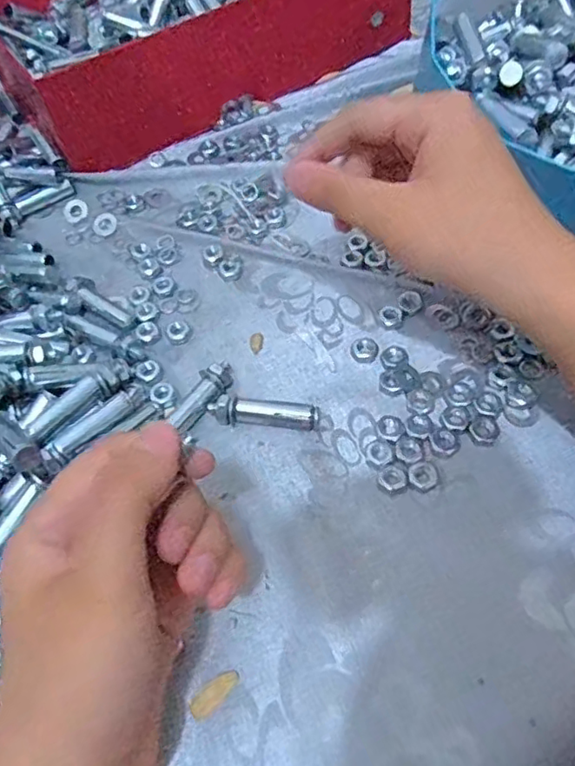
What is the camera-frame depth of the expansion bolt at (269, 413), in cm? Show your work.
Edge pixels: (207, 408), (318, 420)
True span parallel to the image plane ~ 5.6 cm
Span in pixels = sqrt((318 - 207)**2 + (420 - 408)**2) = 112 px
Focal length ~ 600 px
Distance = focal length * true span / span in pixels = 600 * 5.6 / 112 = 30.0 cm
